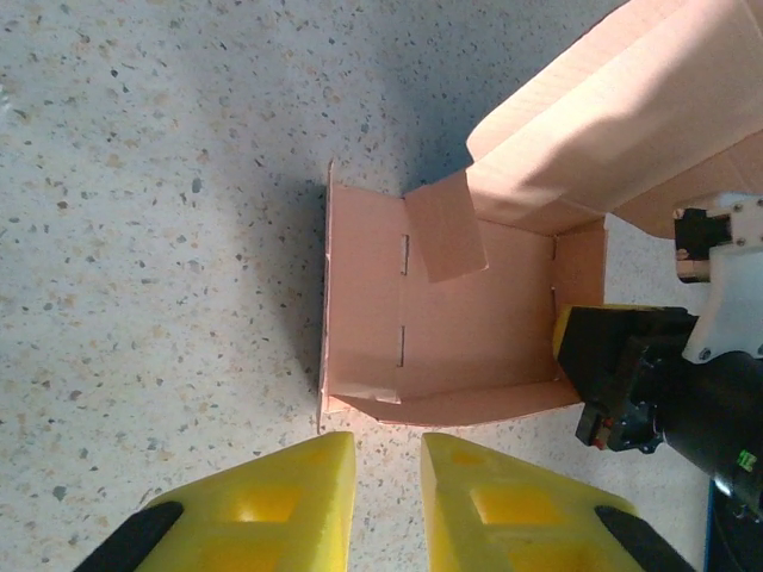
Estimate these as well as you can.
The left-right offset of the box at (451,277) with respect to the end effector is 1.2 in right.
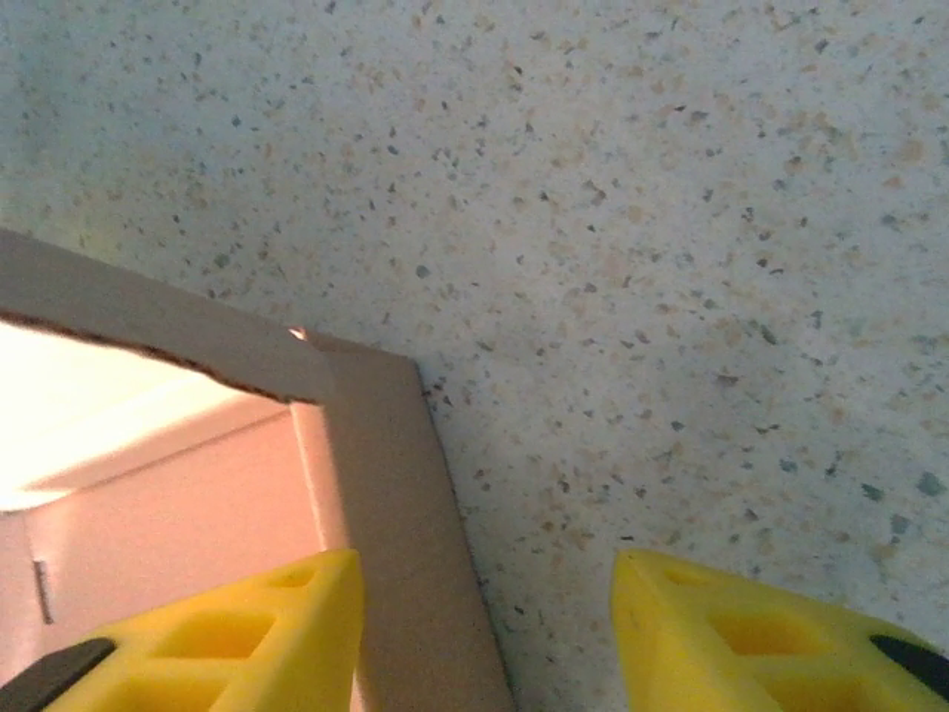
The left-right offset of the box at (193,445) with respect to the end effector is 3.1 in left.
